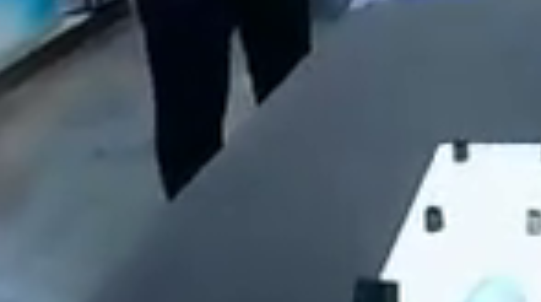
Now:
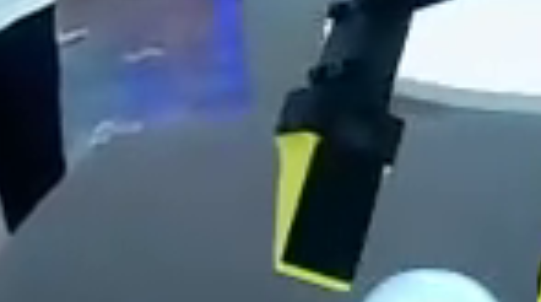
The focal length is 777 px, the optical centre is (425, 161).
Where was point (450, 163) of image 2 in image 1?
out of view
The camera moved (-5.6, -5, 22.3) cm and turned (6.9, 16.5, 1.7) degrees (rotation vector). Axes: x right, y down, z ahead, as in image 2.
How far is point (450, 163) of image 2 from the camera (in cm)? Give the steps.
Same point in image 1: out of view, so can't triangulate
Depth by eye ≈ 54.1 cm
